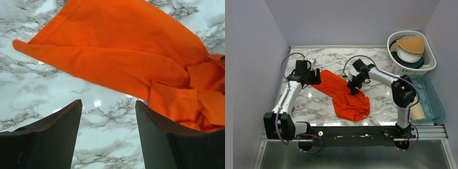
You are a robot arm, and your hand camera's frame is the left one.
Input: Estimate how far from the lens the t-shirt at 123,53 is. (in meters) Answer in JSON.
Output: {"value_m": 0.27}
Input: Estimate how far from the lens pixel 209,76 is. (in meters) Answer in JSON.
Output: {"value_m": 0.28}
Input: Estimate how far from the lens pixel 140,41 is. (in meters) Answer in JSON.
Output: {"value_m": 0.27}
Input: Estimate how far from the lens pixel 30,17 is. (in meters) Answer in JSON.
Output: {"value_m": 0.24}
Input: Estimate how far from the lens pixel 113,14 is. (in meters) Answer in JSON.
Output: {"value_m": 0.25}
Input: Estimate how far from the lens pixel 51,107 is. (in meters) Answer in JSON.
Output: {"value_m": 0.27}
